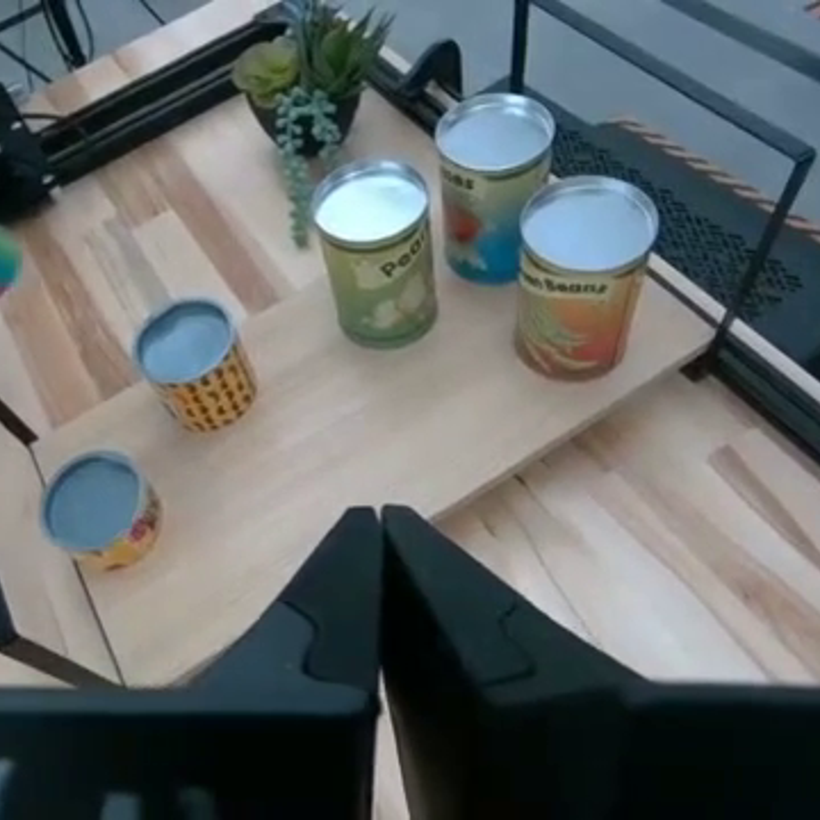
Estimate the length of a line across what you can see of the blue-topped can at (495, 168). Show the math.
Real size: about 11.5 cm
Endpoints: (495, 94), (495, 283)
Apparent size = 283 - 94 = 189 px
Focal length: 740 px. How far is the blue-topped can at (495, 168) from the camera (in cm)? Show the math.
Depth = focal length * real size / apparent size = 740 * 11.5 / 189 = 45.0 cm
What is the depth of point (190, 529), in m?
0.444
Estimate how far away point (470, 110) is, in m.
0.444
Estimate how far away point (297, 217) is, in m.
0.627
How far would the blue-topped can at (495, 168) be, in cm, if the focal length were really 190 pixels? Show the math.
Depth = focal length * real size / apparent size = 190 * 11.5 / 189 = 11.6 cm
